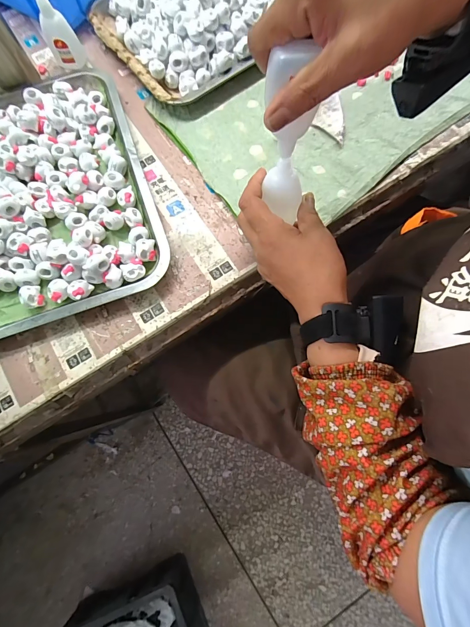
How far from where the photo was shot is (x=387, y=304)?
0.29 m

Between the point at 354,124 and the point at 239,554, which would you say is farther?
the point at 239,554

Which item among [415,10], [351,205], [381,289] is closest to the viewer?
[415,10]

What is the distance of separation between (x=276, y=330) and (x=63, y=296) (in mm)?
279

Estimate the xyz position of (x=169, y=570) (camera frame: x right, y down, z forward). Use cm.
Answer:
(-20.2, 79.3, 92.2)

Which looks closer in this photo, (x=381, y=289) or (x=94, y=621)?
(x=381, y=289)

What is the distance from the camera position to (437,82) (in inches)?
10.02

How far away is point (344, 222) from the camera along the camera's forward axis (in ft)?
1.31

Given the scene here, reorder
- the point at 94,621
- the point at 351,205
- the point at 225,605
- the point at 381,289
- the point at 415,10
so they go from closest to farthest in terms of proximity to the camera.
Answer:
1. the point at 415,10
2. the point at 381,289
3. the point at 351,205
4. the point at 94,621
5. the point at 225,605

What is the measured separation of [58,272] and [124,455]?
2.742 feet

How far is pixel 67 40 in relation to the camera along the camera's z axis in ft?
1.40

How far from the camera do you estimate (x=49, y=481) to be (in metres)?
0.98

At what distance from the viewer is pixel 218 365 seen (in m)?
0.44

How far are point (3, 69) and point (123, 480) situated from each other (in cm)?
104.4

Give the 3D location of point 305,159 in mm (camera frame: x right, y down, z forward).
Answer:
(94, -204, 405)

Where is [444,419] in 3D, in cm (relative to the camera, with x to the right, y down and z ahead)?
(13.8, 7.0, 19.9)

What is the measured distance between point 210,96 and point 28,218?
0.959ft

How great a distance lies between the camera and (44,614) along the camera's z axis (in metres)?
0.91

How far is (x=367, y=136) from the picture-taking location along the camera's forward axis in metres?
0.41

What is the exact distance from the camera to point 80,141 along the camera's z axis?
1.300 feet

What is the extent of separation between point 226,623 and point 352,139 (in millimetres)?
1263

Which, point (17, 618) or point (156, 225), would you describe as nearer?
point (156, 225)

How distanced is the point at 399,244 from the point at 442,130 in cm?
17.8
